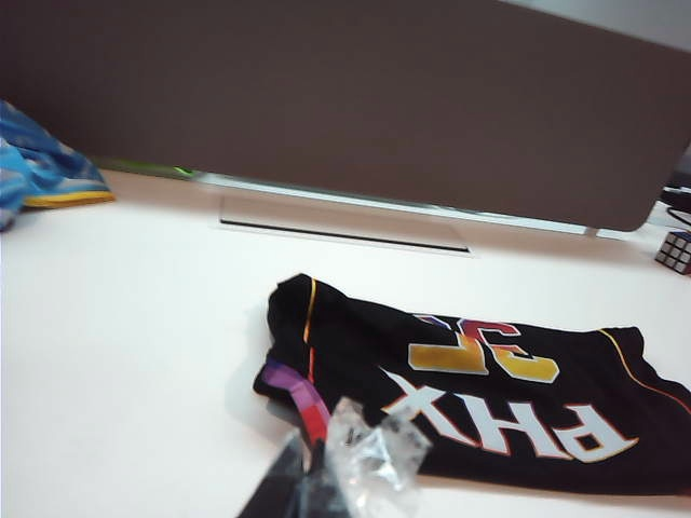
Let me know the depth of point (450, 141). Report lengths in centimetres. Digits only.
78.2
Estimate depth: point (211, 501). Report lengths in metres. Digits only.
0.309
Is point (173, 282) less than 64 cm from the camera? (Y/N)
Y
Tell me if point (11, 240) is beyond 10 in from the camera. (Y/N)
Y
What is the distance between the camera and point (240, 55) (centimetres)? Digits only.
66.4
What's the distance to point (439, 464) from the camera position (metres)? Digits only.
0.364
